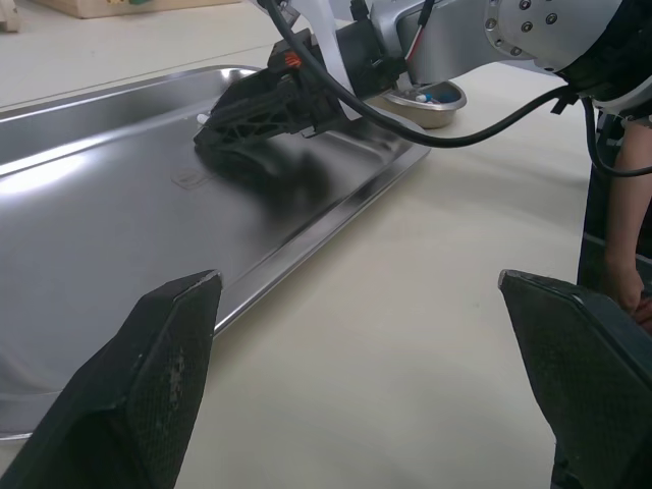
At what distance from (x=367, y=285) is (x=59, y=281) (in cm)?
14.1

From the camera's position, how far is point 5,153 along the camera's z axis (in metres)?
0.231

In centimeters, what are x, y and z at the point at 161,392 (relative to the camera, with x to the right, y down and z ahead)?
(-2.7, 2.4, 6.4)

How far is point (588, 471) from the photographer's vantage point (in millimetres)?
69

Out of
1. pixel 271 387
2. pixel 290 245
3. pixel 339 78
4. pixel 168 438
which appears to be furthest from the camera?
pixel 339 78

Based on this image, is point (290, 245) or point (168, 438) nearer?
point (168, 438)

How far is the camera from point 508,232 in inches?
10.05

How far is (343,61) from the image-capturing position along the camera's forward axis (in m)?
0.230

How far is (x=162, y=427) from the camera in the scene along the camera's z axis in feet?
0.210

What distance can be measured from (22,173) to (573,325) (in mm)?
283

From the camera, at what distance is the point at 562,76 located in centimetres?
22.9

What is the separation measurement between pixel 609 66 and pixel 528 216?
10.0cm

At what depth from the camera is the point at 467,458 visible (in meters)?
0.140

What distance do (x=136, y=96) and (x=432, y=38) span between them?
0.691 feet

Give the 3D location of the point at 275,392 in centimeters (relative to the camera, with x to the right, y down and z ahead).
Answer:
(-2.0, 5.5, 15.0)

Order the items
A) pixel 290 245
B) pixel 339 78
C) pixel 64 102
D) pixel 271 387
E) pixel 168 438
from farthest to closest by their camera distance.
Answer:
pixel 64 102 > pixel 339 78 > pixel 290 245 > pixel 271 387 > pixel 168 438

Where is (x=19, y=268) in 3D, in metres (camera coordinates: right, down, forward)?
(-0.140, 0.010, 0.178)

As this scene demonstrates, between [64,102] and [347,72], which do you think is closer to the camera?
[347,72]

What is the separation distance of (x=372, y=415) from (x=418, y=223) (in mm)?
132

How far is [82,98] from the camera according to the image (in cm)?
26.6

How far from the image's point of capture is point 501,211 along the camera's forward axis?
0.274 meters

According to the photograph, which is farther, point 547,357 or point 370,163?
point 370,163

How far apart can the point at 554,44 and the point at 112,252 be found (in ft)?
0.818
